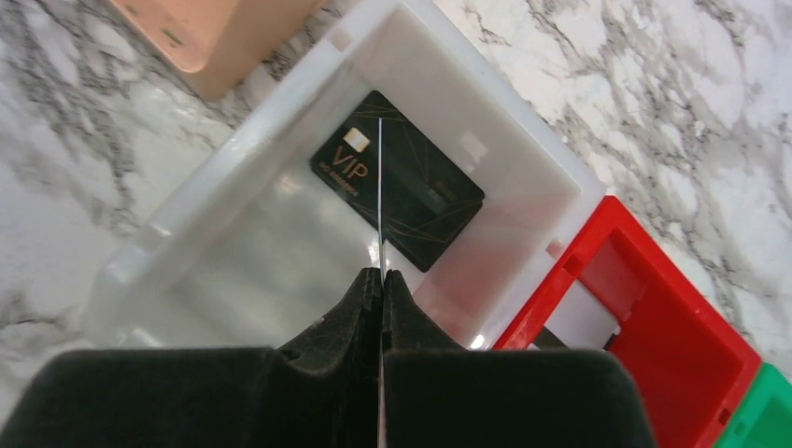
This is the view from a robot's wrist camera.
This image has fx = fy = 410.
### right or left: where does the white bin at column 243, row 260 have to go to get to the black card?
right

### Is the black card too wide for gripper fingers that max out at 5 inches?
No

